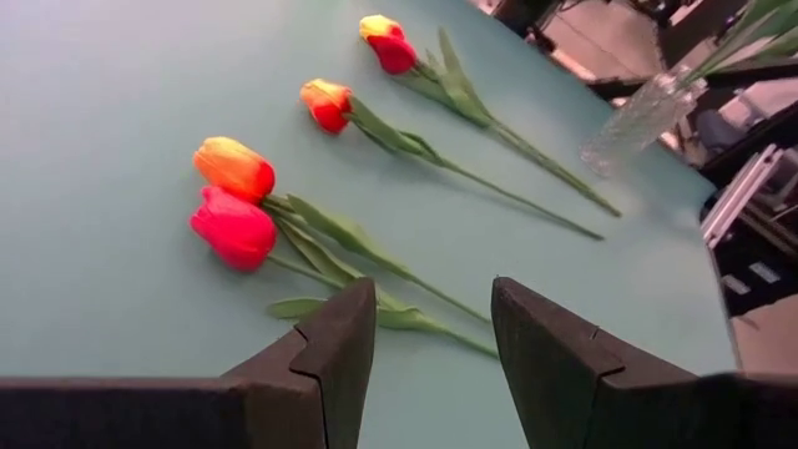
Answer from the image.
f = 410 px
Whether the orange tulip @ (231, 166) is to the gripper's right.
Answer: Nope.
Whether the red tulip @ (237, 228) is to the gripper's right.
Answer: Nope.
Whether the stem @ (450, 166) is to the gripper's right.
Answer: Yep.
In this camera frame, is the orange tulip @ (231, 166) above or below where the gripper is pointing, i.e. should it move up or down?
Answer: Shift up.
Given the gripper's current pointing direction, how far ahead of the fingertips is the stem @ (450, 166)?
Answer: Around 25.2 cm forward.
